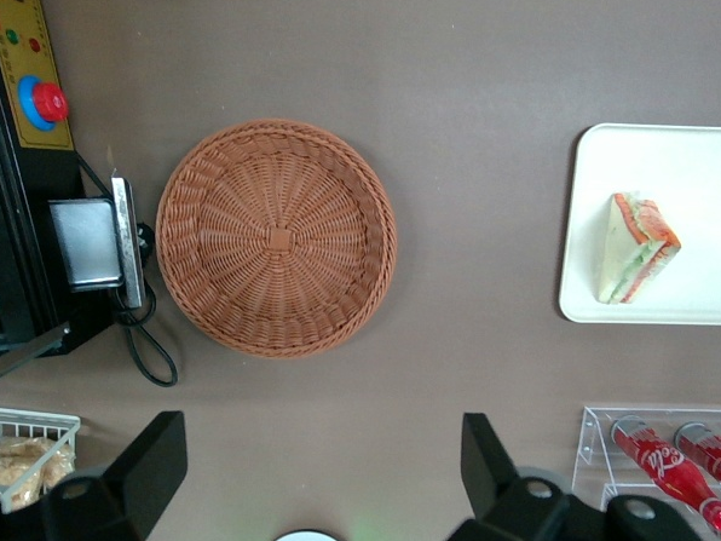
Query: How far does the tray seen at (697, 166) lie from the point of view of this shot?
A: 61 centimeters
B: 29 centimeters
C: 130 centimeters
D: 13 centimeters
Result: A
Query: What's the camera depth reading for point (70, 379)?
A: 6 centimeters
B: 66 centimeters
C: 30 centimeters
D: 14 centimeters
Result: B
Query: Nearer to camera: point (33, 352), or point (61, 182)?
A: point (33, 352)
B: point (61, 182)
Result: A
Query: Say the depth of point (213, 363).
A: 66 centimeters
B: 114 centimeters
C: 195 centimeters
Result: A
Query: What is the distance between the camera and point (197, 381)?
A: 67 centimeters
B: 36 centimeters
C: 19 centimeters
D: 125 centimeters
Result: A
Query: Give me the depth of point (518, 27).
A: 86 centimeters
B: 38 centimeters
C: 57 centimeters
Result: C
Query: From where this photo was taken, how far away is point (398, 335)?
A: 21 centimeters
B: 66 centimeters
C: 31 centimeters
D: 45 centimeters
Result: B
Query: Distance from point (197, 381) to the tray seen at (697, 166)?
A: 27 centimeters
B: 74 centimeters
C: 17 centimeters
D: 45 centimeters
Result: B
